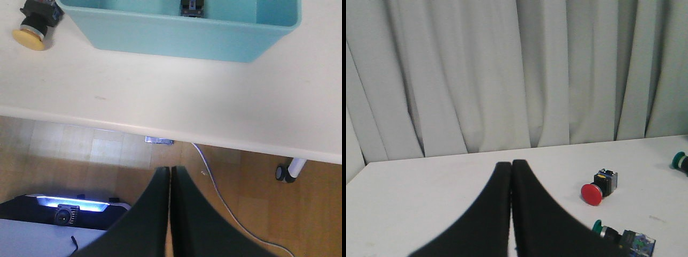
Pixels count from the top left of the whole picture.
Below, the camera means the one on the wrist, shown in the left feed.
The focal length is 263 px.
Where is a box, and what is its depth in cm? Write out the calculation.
Location: (176, 32)
Edges: (81, 30), (290, 30)
Apparent size = 290 − 81 = 209 px
Actual size ≈ 21.7 cm
Depth = focal length × actual size ÷ apparent size = 263 × 21.7 ÷ 209 = 27.3 cm
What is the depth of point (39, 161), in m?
1.042
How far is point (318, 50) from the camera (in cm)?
36.1
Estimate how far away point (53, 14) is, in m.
0.334
